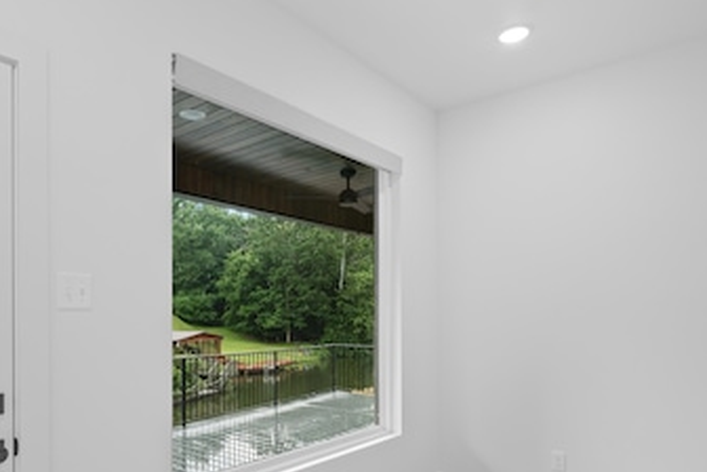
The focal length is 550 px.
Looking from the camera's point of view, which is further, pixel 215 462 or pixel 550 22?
pixel 550 22

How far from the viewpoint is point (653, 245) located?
11.1ft

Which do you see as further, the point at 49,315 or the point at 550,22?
the point at 550,22

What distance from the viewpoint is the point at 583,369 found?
3.47 meters

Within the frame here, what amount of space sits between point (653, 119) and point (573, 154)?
414 mm

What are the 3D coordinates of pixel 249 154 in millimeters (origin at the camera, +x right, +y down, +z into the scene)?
(-552, -398, 2839)

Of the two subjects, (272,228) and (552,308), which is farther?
(552,308)

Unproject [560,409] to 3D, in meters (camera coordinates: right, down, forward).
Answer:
(1.24, 1.09, 3.49)

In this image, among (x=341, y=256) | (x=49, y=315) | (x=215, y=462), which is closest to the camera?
(x=49, y=315)

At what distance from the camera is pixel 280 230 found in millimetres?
3084

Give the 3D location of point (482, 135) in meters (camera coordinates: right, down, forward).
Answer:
(0.81, -0.63, 3.99)

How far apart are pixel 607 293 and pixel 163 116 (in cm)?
270

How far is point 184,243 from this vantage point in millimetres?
2269

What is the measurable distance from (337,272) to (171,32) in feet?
5.89

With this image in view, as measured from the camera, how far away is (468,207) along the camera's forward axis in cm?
398

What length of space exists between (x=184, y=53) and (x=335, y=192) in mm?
1535

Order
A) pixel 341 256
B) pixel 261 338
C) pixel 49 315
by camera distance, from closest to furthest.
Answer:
pixel 49 315 < pixel 261 338 < pixel 341 256

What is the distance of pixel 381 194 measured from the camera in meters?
3.69

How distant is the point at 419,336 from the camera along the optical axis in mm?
3725

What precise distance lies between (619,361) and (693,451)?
57 centimetres

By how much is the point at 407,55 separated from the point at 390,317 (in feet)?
5.04

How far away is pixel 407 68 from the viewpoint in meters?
3.50

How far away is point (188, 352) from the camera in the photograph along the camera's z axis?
7.50 feet
